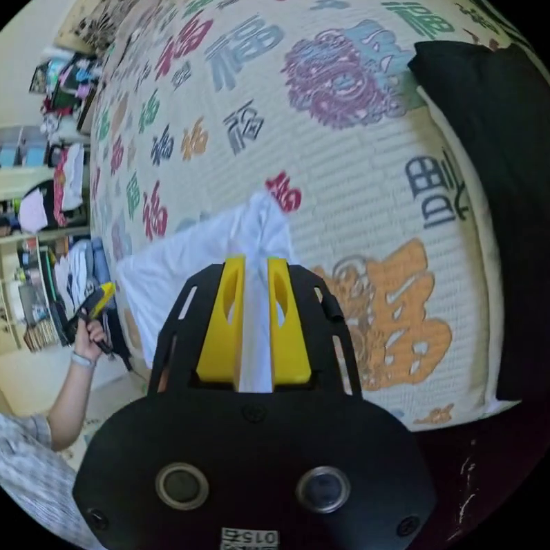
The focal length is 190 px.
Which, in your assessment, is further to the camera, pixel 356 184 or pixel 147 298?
pixel 147 298

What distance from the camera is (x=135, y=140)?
11.58 inches

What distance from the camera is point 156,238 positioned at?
0.996ft

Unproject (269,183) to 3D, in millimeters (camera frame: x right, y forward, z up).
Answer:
(-5, 184, 93)

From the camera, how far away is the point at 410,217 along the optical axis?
0.14m

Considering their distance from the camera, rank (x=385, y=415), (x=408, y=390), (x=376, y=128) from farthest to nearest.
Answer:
(x=408, y=390) > (x=376, y=128) > (x=385, y=415)

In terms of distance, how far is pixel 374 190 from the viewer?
143 millimetres

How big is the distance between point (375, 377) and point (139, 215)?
46.9cm

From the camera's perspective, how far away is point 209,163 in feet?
0.70

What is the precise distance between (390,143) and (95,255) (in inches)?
31.19

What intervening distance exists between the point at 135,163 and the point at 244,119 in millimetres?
302

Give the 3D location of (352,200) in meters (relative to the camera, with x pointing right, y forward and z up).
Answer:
(0.067, 0.153, 0.063)

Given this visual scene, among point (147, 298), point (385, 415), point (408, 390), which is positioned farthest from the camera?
point (147, 298)

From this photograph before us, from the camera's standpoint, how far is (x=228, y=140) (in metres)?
0.19

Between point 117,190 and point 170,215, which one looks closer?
point 170,215

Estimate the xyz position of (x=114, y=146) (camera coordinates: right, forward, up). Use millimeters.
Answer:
(-471, 367, 378)

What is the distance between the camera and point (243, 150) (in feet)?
0.61

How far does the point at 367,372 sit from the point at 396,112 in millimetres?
250

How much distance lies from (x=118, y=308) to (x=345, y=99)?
2.569 ft

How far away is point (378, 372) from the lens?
174 mm

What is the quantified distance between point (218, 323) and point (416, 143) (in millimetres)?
198

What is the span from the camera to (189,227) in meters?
0.25
